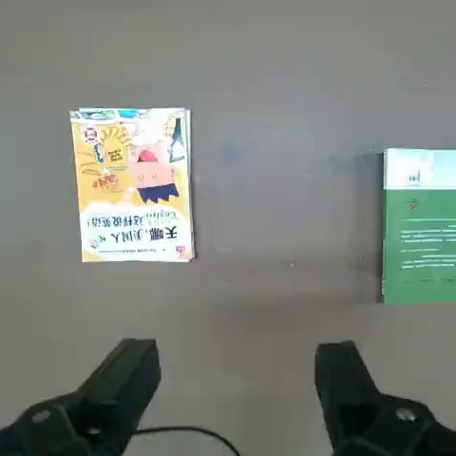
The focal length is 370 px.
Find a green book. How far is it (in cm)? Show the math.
Position in the image: (436, 189)
Edges: (436, 301), (437, 151)
Size in pixels = sqrt((437 - 436)^2 + (301 - 151)^2) = 150 px
Physical size: about 23.6 cm
Distance from the camera = focal length * physical size / size in pixels = 370 * 23.6 / 150 = 58.2 cm
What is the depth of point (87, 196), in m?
0.568
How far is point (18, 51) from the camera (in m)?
0.568
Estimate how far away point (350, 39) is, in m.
0.560
